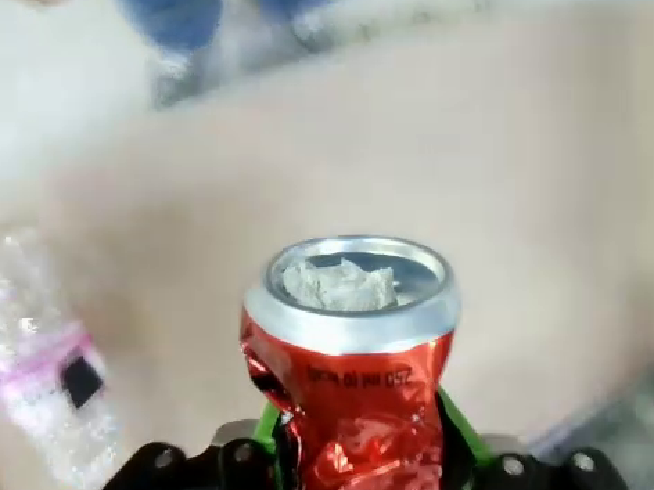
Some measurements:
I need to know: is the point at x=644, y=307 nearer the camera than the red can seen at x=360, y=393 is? nope
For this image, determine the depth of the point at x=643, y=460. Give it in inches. 10.6 inches
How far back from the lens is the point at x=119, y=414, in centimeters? 26.6 centimeters
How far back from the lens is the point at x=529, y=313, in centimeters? 31.3 centimeters
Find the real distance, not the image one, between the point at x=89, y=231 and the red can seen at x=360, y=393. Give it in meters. 0.201 meters
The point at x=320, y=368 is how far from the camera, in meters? 0.096 meters
